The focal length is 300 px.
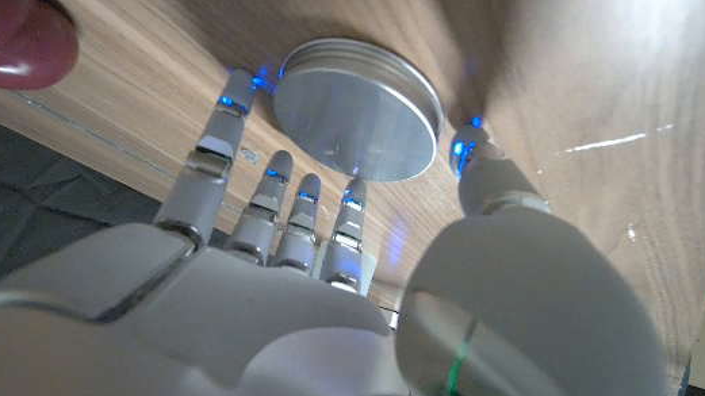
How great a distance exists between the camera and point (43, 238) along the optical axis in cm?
55.4

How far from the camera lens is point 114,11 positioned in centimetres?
12.4

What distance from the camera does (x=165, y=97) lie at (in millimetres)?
174

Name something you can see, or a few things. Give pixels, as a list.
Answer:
- jar lid (360, 110)

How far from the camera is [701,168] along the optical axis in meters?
0.11

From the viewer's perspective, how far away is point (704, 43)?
0.242 ft

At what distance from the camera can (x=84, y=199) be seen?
1.929ft

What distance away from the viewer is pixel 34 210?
0.54m

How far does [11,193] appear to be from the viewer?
0.52 metres
